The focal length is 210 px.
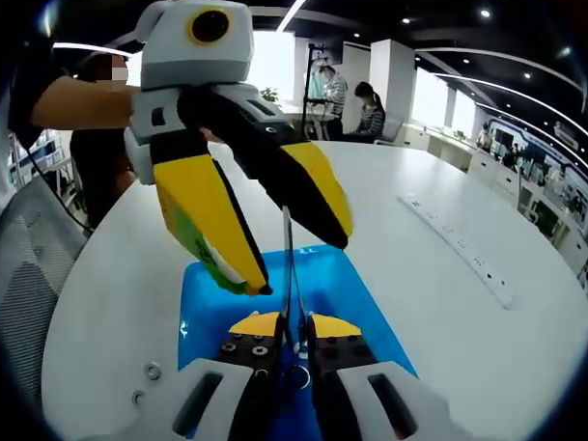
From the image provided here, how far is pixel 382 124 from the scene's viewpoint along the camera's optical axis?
1.807 m

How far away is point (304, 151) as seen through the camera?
0.088 metres

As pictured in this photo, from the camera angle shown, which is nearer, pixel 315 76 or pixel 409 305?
pixel 409 305

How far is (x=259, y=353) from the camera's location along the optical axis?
0.215ft

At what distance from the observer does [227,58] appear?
0.096 metres

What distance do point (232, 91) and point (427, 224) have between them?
33.7 centimetres

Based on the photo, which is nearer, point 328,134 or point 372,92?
point 372,92

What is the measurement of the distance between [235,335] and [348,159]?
0.555 m

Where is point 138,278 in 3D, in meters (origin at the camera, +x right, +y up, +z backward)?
(-0.176, -0.065, -0.175)

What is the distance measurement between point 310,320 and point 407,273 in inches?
6.41

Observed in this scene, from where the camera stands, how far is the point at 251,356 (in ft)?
0.209

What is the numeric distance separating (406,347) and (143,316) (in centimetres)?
24.3

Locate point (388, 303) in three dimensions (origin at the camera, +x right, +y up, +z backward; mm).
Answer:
(93, -81, -173)

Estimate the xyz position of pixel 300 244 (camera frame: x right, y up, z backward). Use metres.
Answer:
(0.008, -0.029, -0.244)

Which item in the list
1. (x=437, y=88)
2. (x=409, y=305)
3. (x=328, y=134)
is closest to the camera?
(x=409, y=305)

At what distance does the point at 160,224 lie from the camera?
26.2cm

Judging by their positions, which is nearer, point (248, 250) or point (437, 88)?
point (248, 250)

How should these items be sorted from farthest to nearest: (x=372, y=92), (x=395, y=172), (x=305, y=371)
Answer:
(x=372, y=92) → (x=395, y=172) → (x=305, y=371)

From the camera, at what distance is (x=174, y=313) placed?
0.151 metres

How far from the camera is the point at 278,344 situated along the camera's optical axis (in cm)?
7.5

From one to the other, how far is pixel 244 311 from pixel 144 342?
10.2 cm

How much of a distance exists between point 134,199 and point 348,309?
428 mm

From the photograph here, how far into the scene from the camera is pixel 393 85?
9.753 ft
